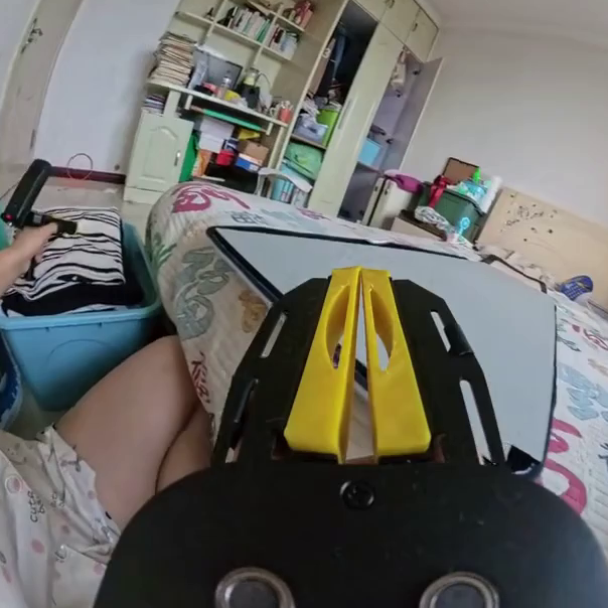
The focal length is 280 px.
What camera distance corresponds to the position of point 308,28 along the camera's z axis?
9.009 feet

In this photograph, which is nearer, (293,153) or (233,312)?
(233,312)

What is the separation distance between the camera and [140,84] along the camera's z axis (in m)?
2.492

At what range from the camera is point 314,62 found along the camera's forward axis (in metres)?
2.725

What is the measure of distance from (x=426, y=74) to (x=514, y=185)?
2.403 meters

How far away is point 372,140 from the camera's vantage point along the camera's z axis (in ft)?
12.893

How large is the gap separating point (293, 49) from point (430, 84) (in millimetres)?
2169

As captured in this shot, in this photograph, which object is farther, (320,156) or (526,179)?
(320,156)

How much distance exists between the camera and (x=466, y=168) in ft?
10.169

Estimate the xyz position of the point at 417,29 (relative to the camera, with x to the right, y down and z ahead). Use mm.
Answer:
(1530, -4271, 2851)

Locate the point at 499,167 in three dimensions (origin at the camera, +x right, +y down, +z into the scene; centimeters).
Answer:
(246.7, -175.5, 277.8)

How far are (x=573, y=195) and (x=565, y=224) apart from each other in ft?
1.284

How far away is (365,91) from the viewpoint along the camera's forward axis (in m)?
3.227

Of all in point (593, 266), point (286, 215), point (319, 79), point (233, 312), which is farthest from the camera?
point (319, 79)

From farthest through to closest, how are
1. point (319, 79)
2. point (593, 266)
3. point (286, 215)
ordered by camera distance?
point (319, 79) → point (593, 266) → point (286, 215)

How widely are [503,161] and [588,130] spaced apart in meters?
1.243

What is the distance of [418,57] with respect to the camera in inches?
125.14

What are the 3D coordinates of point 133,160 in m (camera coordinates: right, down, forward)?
(-1.819, -1.383, 2.457)

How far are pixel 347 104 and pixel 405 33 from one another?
1631 mm

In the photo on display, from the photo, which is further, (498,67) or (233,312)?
(498,67)

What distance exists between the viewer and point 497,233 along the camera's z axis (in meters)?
2.830

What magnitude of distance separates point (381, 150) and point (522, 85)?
2.446 m

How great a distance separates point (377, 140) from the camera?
3.951m
